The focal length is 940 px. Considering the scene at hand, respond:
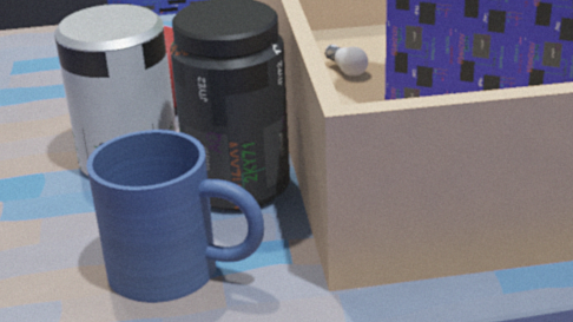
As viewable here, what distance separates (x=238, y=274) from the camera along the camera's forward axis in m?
0.585

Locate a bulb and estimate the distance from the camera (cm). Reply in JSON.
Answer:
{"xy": [348, 59], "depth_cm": 79.7}

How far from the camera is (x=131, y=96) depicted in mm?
645

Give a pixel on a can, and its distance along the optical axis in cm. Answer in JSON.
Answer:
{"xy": [113, 74], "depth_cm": 63.4}

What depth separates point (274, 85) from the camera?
1.991 ft

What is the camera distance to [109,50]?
2.051 feet

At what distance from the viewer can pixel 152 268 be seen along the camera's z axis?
1.807 feet

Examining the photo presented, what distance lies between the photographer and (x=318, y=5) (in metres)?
0.889

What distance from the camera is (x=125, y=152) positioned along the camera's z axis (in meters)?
0.580

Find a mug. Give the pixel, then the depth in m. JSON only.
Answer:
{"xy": [162, 218], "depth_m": 0.535}

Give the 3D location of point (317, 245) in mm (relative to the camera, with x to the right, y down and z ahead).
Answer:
(20, 54, 598)

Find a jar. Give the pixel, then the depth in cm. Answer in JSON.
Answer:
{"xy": [234, 93], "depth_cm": 59.3}

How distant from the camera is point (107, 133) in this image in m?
0.657

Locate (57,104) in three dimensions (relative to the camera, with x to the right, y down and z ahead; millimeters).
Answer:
(-191, -47, 795)
